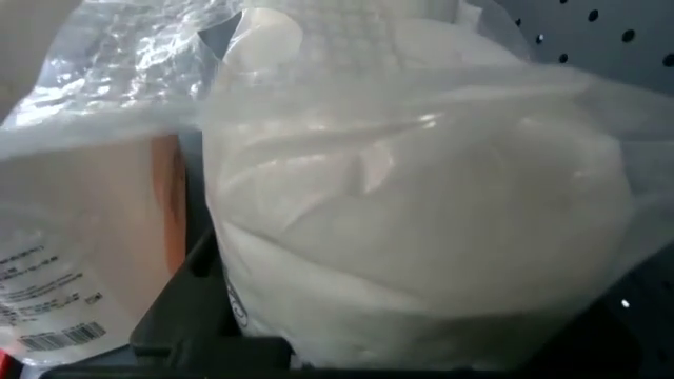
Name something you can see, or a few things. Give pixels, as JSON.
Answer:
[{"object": "held tissue pack", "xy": [421, 211]}, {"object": "loose film wrap", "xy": [137, 116]}]

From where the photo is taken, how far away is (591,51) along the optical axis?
0.622 feet

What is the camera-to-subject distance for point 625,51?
0.17m

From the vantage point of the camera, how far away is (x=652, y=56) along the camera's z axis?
16.2cm

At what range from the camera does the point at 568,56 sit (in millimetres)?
203

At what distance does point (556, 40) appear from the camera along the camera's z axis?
20.9cm

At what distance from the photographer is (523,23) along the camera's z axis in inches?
9.09

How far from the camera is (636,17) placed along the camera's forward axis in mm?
168
